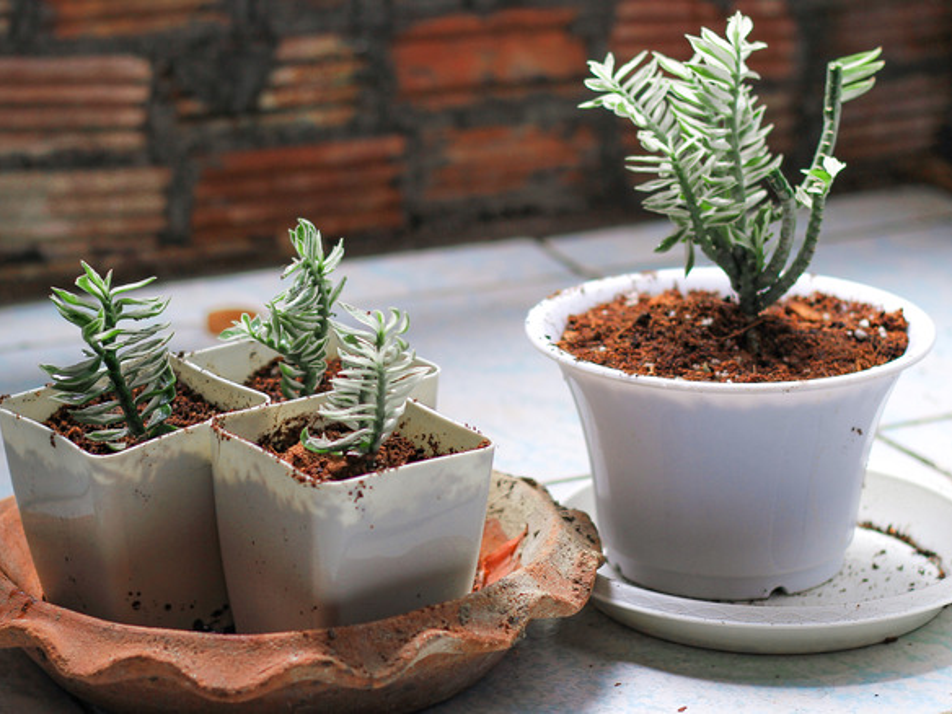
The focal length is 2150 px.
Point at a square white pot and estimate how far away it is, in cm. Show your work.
Pixel: (348, 524)
Endpoints: (220, 537), (484, 511)
Span in the image = √((484 − 220)² + (537 − 511)²) = 265 px
True span ≈ 9.2 cm
Depth = focal length × true span ÷ span in the image = 2150 × 9.2 ÷ 265 = 74.6 cm
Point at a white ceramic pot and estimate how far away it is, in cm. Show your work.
Pixel: (726, 455)
Endpoints: (527, 334), (859, 488)
Span in the image = √((859 − 527)² + (488 − 334)²) = 366 px
True span ≈ 13.8 cm
Depth = focal length × true span ÷ span in the image = 2150 × 13.8 ÷ 366 = 81.1 cm
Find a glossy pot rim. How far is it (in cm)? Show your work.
Pixel: (718, 284)
Endpoints: (525, 320), (936, 333)
Span in the image = √((936 − 525)² + (333 − 320)²) = 411 px
True span ≈ 16.5 cm
Depth = focal length × true span ÷ span in the image = 2150 × 16.5 ÷ 411 = 86.3 cm
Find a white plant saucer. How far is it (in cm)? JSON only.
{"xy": [841, 602], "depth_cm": 82.9}
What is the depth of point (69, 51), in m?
1.270
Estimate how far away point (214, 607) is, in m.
0.799
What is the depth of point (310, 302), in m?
0.778
